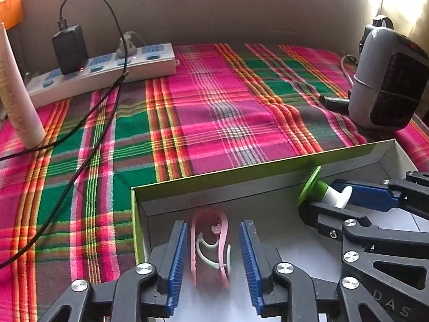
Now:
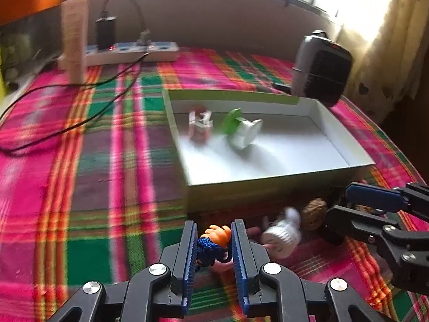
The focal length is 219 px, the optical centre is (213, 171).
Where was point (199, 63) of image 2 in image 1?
[209, 72]
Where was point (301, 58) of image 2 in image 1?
[368, 64]
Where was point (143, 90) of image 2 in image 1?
[116, 151]
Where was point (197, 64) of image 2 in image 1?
[205, 74]
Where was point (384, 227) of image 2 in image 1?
on the gripper
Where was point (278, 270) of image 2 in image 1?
on the gripper
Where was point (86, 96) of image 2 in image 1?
[40, 173]
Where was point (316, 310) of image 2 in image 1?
on the gripper
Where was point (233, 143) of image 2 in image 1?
hidden
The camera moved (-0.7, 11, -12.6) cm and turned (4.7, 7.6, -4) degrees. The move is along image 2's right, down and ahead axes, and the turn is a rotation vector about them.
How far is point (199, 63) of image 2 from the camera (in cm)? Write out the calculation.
In image 1: (209, 72)
Lens distortion: too large to triangulate
Depth ≈ 42.2 cm
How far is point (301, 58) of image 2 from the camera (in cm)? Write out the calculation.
In image 1: (368, 64)
Lens distortion: too large to triangulate
Depth ≈ 32.7 cm
